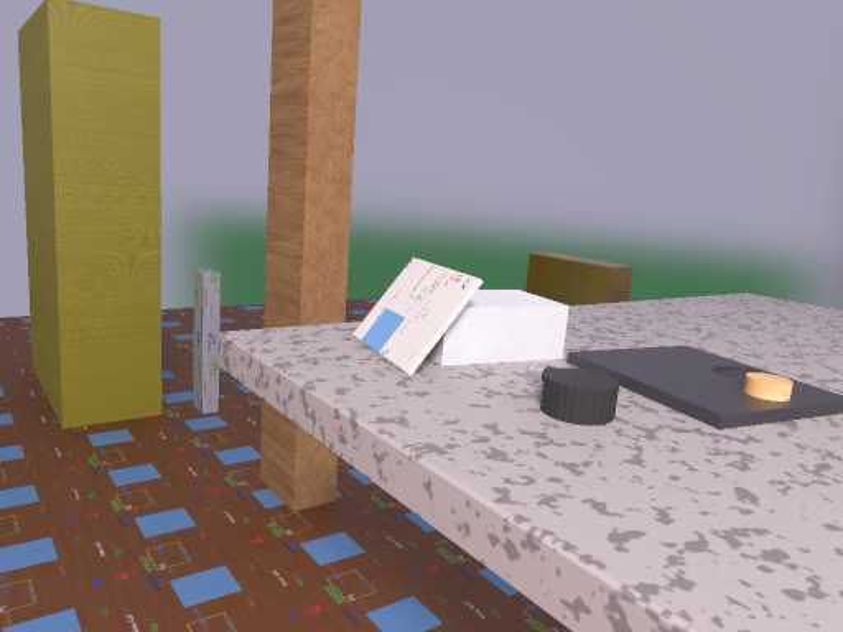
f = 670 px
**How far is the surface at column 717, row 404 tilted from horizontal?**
~1°

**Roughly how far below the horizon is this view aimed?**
~11°

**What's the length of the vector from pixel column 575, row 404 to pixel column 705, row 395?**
~0.104 m

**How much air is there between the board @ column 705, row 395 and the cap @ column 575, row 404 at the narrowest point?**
~0.045 m

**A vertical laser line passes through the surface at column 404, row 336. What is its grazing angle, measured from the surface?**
~38°

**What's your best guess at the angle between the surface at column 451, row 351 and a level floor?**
~89°

